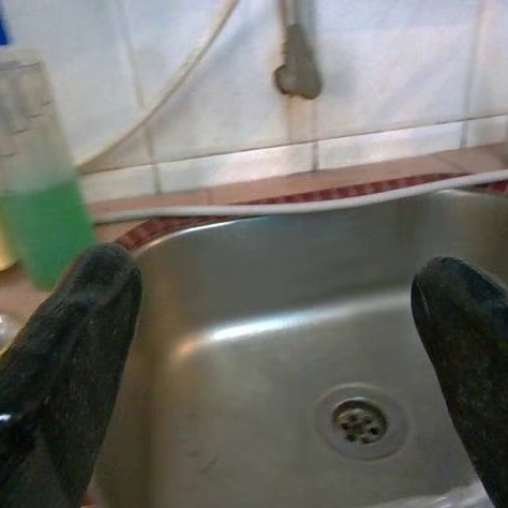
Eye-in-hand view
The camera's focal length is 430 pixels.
After flipping this image so top swaps with bottom, is the drain on the right or left?
Right.

Would the centre of the photo get closer to the drain if the drain were nudged slightly leftward?
Yes.

